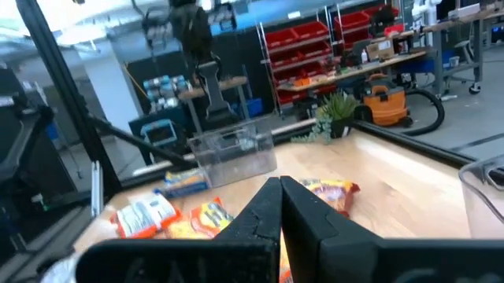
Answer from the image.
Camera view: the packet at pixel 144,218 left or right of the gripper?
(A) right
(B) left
(B)

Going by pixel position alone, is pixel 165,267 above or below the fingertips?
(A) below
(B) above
(A)

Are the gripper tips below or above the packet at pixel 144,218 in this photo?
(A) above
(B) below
(A)

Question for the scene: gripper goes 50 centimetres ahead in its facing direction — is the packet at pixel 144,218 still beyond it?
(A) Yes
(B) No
(B)

